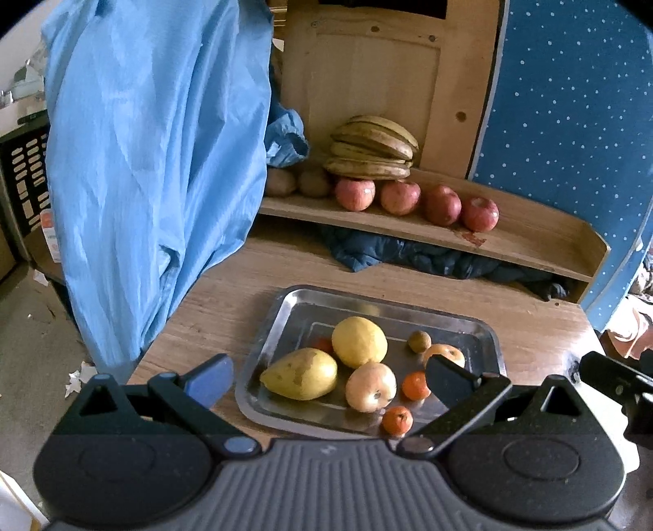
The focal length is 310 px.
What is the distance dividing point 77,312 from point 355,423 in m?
0.348

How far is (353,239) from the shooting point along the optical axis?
474 mm

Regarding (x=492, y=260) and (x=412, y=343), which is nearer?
(x=412, y=343)

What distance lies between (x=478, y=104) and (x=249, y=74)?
37.8 cm

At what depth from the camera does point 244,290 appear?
41.4cm

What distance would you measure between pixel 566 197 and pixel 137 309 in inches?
29.03

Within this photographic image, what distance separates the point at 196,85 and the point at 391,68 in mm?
311

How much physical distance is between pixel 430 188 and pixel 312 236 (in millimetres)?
224

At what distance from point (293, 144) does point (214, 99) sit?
0.579ft

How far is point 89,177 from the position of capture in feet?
0.725

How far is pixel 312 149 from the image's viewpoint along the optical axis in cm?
50.0

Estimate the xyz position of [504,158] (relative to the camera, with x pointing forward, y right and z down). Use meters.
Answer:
(0.441, 0.311, -0.223)

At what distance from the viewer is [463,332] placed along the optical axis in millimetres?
387

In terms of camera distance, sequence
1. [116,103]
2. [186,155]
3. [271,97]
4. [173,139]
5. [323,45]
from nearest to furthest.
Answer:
[116,103] < [173,139] < [186,155] < [323,45] < [271,97]

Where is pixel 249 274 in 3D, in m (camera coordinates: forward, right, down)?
(0.443, -0.120, -0.014)

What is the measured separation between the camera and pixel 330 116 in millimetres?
470

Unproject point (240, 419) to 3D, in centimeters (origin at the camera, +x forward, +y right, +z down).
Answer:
(27.0, -8.9, 13.5)

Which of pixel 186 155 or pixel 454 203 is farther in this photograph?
pixel 454 203

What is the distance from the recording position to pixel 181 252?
0.328 meters

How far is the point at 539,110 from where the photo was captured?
35.9 cm

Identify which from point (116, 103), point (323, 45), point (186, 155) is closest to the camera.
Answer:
point (116, 103)

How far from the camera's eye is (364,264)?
475 millimetres

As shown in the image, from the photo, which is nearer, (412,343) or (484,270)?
(412,343)
